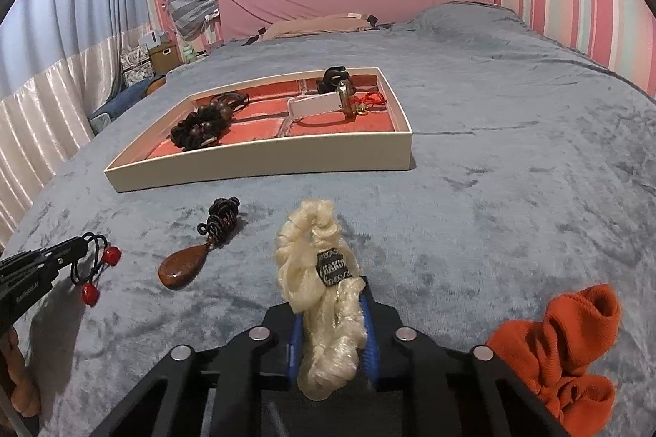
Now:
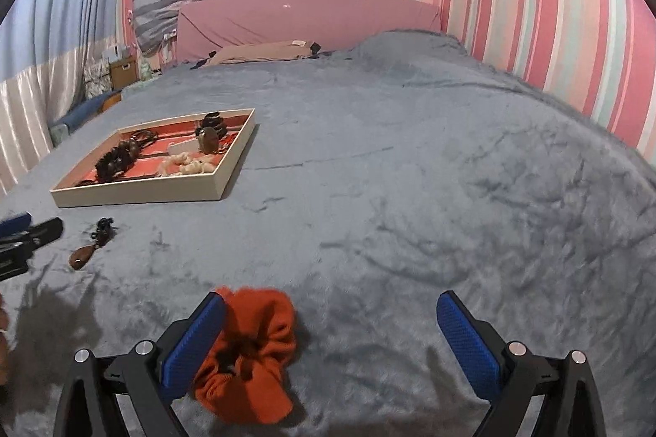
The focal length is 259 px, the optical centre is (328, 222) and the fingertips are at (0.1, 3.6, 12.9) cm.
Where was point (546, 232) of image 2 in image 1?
out of view
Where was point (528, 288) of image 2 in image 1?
out of view
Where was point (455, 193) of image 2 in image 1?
[610, 174]
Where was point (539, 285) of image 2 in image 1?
out of view
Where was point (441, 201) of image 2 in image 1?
[604, 181]
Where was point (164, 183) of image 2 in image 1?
[318, 143]
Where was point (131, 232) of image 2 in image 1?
[278, 219]
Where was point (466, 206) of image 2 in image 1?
[621, 189]
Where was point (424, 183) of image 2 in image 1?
[585, 162]
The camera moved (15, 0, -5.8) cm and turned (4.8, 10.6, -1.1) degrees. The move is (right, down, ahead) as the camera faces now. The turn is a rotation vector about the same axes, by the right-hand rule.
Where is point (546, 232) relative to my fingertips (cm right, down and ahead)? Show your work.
In image 1: out of view, so can't triangulate
Depth by eye ≈ 21.1 cm
Right of the camera ≈ 24.4 cm
Down from the camera ≈ 1.2 cm
Offset = (right, down, depth) - fingertips = (24.4, 1.2, 21.1) - (0.1, 3.6, 12.9) = (24.3, -2.4, 8.2) cm
Between the fingers? no
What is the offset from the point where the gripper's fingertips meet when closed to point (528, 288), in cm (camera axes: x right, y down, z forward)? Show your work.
In image 1: out of view, so can't triangulate
Depth by eye ≈ 18.3 cm
Right of the camera ≈ 18.9 cm
Down from the camera ≈ 6.3 cm
Offset = (right, down, depth) - fingertips = (18.9, 6.3, 18.3) - (0.1, 3.6, 12.9) = (18.8, 2.7, 5.4) cm
Between the fingers? no
